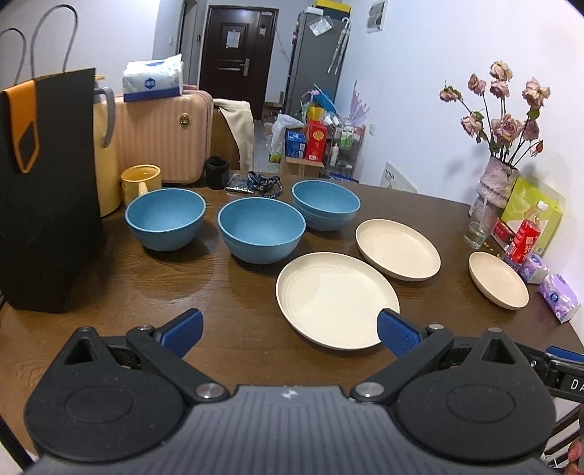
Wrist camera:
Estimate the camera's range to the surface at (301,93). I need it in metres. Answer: It's 2.762 m away.
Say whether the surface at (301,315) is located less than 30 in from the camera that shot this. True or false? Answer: True
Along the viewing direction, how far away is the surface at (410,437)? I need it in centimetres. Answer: Approximately 4.1 cm.
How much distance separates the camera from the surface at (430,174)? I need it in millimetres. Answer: About 1224 mm.
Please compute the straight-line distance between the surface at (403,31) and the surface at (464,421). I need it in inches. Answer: Around 82.1 in.
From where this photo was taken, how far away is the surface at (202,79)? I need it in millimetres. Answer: It's about 3880 mm away.
